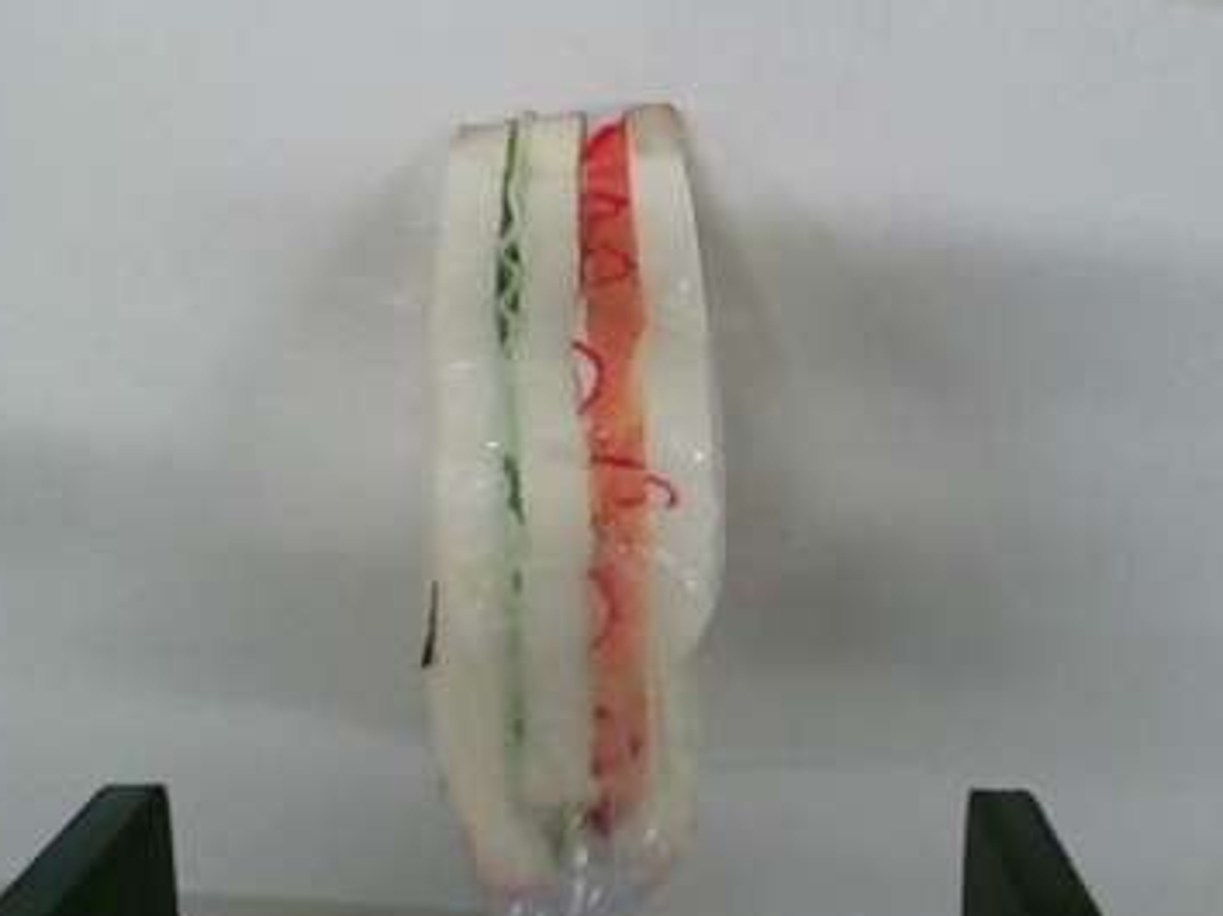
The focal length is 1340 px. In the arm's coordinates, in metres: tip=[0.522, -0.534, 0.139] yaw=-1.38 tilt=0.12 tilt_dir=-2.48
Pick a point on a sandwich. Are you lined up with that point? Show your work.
Sandwich: at (575, 499)
Going straight down, the gripper lands at: (584, 568)
Gap right in the image ≈ -0.001 m
Gap up in the image ≈ 0.010 m
Image right, in the arm's axes = (cos(yaw), sin(yaw)) = (cos(-1.38), sin(-1.38)) = (0.190, -0.982)
Image up, in the arm's axes = (-sin(yaw), cos(yaw)) = (0.982, 0.190)
Move = gap right × image right + gap up × image up = -0.001 × (0.190, -0.982) + 0.010 × (0.982, 0.190) = (0.010, 0.003) m
Goal = tip + move = (0.522, -0.534) + (0.010, 0.003) = (0.532, -0.531) m
Distance to move = √(0.010² + 0.003²) = 0.010 m
Lined up (within 0.02 m)? 0.010 < 0.02, so yes
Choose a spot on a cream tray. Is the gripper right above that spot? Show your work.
Cream tray: at (15, 222)
Going straight down, the gripper lands at: (584, 568)
Gap right in the image ≈ -0.118 m
Gap up in the image ≈ 0.051 m
Image right, in the arm's axes = (cos(yaw), sin(yaw)) = (cos(-1.38), sin(-1.38)) = (0.190, -0.982)
Image up, in the arm's axes = (-sin(yaw), cos(yaw)) = (0.982, 0.190)
Move = gap right × image right + gap up × image up = -0.118 × (0.190, -0.982) + 0.051 × (0.982, 0.190) = (0.028, 0.126) m
Goal = tip + move = (0.522, -0.534) + (0.028, 0.126) = (0.550, -0.408) m
Distance to move = √(0.028² + 0.126²) = 0.129 m
Lined up (within 0.02 m)? 0.129 ≥ 0.02, so no
